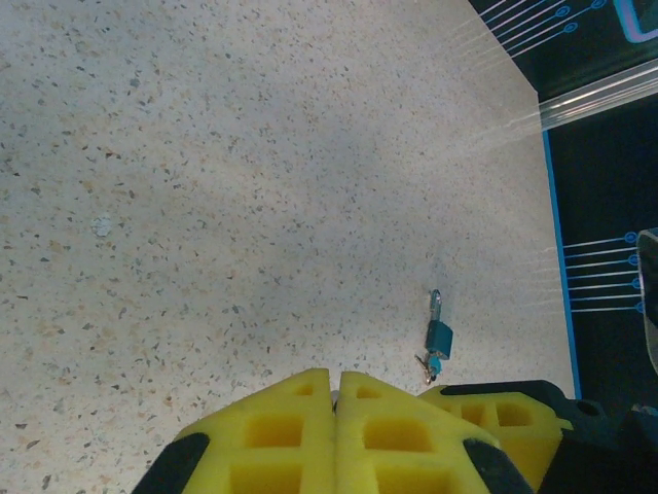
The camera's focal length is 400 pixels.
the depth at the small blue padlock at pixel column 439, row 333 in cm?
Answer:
Around 32.4 centimeters.
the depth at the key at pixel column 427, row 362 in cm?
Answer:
Around 31.8 centimeters.
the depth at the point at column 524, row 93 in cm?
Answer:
Around 65.6 centimeters.
